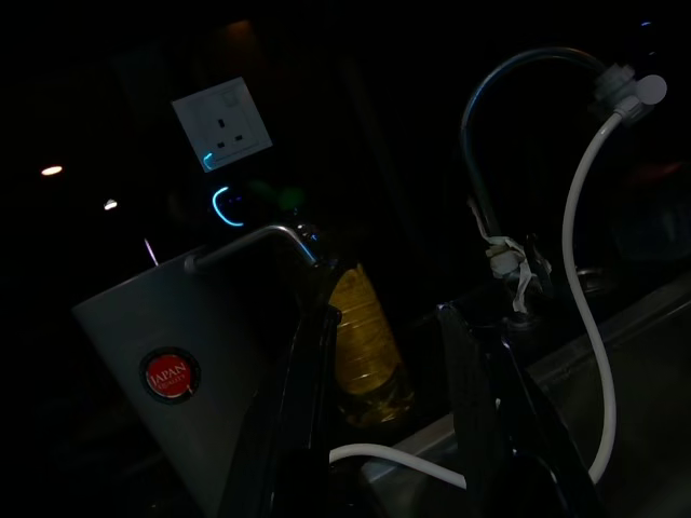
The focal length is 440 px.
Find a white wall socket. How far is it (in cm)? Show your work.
Location: (219, 118)
Endpoints: (207, 88), (237, 160)
Apparent span = √((237 - 207)² + (160 - 88)²) = 78 px
True span ≈ 8.1 cm
Distance = focal length × true span / apparent span = 440 × 8.1 / 78 = 45.7 cm
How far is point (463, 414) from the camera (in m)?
0.082
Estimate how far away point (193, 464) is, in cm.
35.4
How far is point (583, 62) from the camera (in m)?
0.443
